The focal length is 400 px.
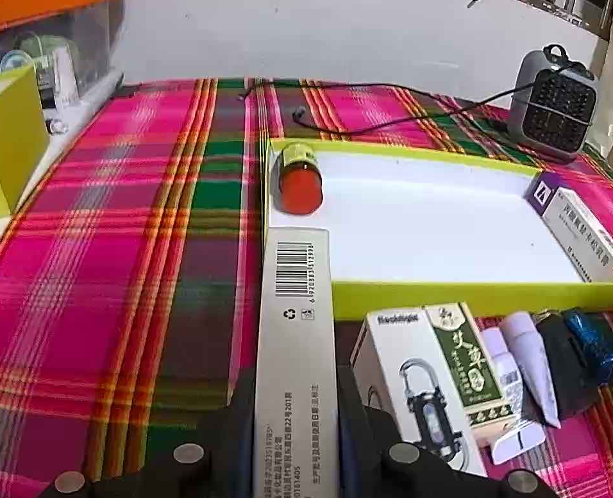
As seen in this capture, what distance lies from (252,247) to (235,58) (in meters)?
0.529

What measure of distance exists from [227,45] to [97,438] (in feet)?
2.161

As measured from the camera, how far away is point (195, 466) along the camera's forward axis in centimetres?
7.1

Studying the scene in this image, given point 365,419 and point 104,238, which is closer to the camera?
point 365,419

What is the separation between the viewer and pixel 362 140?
1.273ft

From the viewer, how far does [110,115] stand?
16.31 inches

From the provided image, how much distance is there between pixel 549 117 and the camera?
413 millimetres

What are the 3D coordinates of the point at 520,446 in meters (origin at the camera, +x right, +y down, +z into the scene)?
(0.111, 0.099, 0.161)

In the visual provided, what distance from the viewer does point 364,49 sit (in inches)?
26.25

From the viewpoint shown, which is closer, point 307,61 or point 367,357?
point 367,357

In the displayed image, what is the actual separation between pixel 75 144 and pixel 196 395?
32.1cm

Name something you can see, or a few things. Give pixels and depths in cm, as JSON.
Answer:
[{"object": "small red-capped bottle", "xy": [297, 181], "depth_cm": 26.6}, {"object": "tablecloth", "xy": [95, 273], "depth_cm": 22.6}, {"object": "long grey box", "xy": [297, 421], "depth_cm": 9.4}]

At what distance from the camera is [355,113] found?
450 mm

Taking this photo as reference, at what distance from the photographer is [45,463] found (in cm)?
13.5

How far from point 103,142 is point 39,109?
0.087m

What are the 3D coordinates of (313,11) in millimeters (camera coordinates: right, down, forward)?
(15, -425, 609)

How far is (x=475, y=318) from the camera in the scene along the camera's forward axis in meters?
0.223

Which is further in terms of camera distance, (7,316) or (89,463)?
(7,316)
